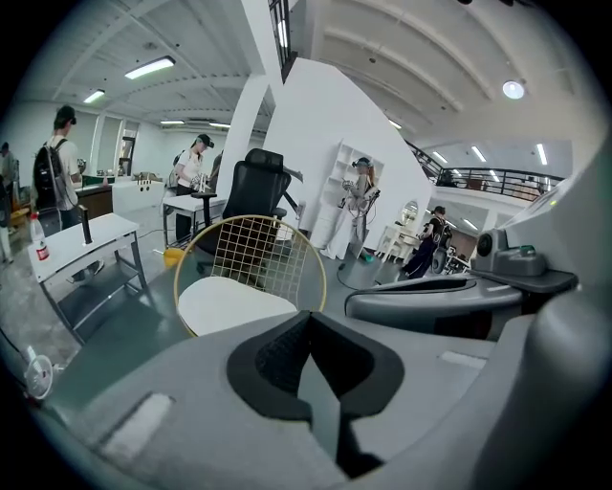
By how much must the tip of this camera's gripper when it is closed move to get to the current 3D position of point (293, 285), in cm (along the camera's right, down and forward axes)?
(-15.8, 39.0, 129.4)

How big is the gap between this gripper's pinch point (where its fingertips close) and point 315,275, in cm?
163.4

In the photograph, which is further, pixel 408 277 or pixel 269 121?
pixel 269 121

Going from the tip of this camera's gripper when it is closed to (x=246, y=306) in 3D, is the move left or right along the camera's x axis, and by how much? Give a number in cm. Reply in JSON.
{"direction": "left", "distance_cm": 23.0}

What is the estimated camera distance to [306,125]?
227.5 cm

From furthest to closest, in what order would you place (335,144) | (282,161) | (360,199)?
(335,144) > (360,199) > (282,161)

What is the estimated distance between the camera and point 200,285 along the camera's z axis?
1.475 feet

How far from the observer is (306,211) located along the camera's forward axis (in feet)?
9.19

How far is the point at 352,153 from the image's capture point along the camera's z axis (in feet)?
7.50

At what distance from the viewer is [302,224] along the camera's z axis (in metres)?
2.88

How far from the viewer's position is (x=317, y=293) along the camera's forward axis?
1.41 m

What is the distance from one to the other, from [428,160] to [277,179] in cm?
599.3

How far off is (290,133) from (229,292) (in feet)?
9.38

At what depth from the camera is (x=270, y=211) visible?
1.21 m

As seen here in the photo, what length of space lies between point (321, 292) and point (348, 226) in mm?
1084

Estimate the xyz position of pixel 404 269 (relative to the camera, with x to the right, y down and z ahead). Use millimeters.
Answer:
(2060, 603, 2752)

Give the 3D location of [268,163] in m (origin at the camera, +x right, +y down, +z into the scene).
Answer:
(-0.345, -0.678, 1.141)

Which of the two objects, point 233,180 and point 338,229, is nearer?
point 233,180

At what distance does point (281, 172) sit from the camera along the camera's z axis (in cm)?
118.2

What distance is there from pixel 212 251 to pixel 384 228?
321.8 centimetres

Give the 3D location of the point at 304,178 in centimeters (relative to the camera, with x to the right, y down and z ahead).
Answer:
(-6.7, -118.7, 259.7)

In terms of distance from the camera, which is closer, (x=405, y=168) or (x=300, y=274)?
(x=300, y=274)

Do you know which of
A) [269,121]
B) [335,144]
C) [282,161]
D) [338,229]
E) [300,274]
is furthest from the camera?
[269,121]

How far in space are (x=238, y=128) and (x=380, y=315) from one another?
230.4cm

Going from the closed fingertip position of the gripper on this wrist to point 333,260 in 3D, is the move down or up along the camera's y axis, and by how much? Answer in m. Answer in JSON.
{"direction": "down", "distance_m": 0.245}

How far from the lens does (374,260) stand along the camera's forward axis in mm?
2738

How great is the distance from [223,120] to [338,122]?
3.72m
